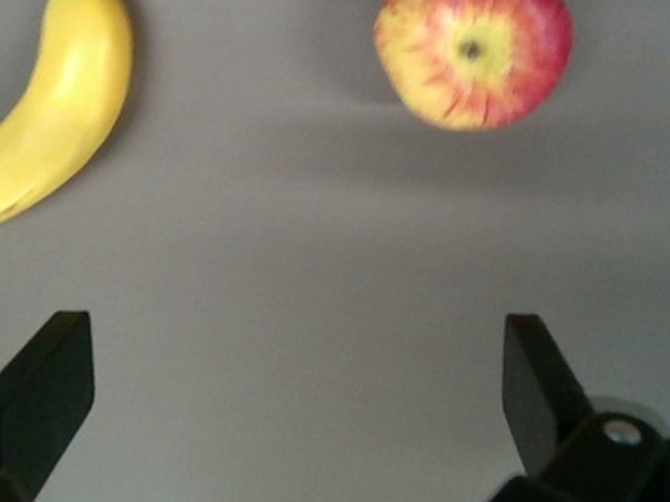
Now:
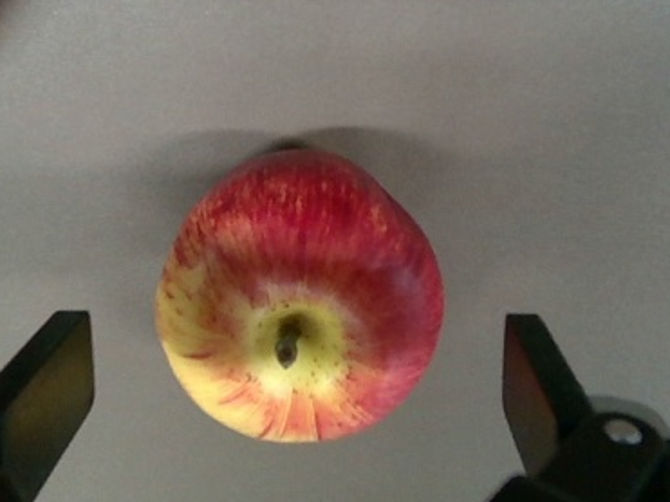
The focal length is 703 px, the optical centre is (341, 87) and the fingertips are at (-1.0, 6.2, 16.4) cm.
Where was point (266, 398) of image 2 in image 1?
[455, 82]
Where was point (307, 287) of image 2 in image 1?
[491, 5]
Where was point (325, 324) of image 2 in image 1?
[498, 36]
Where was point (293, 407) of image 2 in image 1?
[472, 91]
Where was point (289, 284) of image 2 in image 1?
[480, 2]
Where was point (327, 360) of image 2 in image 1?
[496, 62]
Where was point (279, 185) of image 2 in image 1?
out of view
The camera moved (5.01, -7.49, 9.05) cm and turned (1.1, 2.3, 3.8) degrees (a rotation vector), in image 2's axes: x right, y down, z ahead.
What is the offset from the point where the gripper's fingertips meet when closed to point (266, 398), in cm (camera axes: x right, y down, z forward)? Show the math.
In image 1: (455, 82)
Lens distortion: small
Corrected for the turn = (455, 82) rotated by (-1.1, -2.3, -3.8) degrees = (426, 89)
Parallax in y = 89 - 398 = -309 px
Pixels from centre = 89 - 87 = 2 px
Depth = (focal length · move down - pixels from centre · move ahead) / parallax = (703 · (-7.49) - 2 · 9.05) / (-309) = (-5265.47 - 18.1) / (-309) = -5283.57 / (-309) = 17.1 cm
Right of the camera = (x - centre x) · depth / focal length = (266 - 341) · 17.1 / 703 = -1.8 cm
Down from the camera = (y - centre y) · depth / focal length = (398 - 87) · 17.1 / 703 = 7.6 cm
Offset = (right, down, depth) - fingertips = (-1.8, 7.6, 17.1) - (-1.0, 6.2, 16.4) = (-0.8, 1.4, 0.7) cm
Between the fingers? maybe
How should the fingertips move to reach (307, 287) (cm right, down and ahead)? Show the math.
In image 1: (491, 5)
Lens distortion: small
Corrected for the turn = (491, 5) rotated by (-1.1, -2.3, -3.8) degrees = (456, 10)
Parallax in y = 10 - 287 = -277 px
Pixels from centre = 10 - 87 = -77 px
Depth = (focal length · move down - pixels from centre · move ahead) / parallax = (703 · (-7.49) - (-77) · 9.05) / (-277) = (-5265.47 - (-696.85)) / (-277) = -4568.62 / (-277) = 16.5 cm
Right of the camera = (x - centre x) · depth / focal length = (307 - 341) · 16.5 / 703 = -0.8 cm
Down from the camera = (y - centre y) · depth / focal length = (287 - 87) · 16.5 / 703 = 4.7 cm
Offset = (right, down, depth) - fingertips = (-0.8, 4.7, 16.5) - (-1.0, 6.2, 16.4) = (0.2, -1.5, 0.1) cm
Between the fingers? maybe
